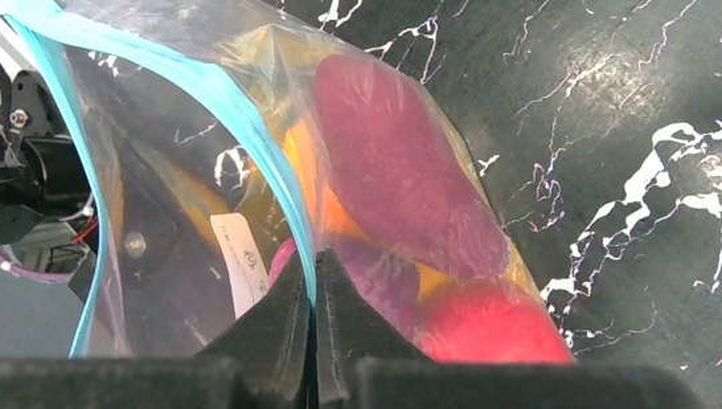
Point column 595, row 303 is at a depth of 33 cm.
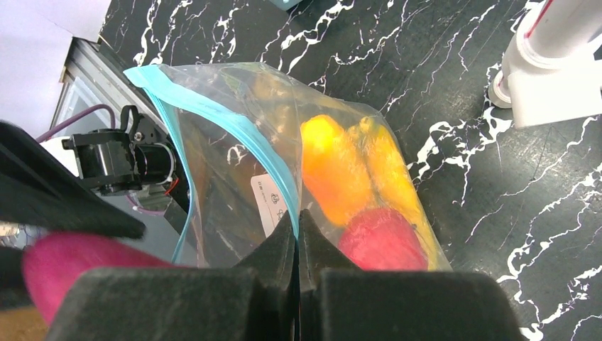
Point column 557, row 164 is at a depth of 29 cm.
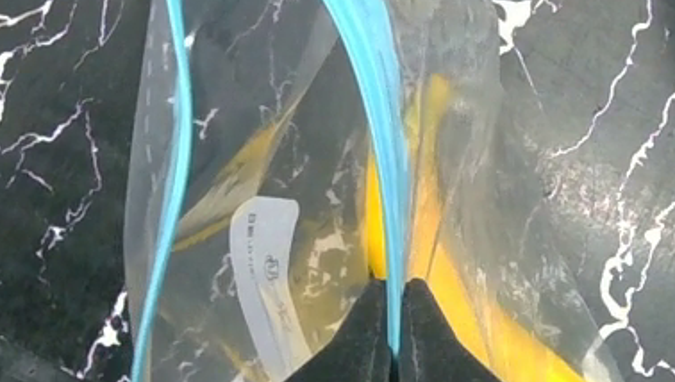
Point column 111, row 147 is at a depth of 37 cm.
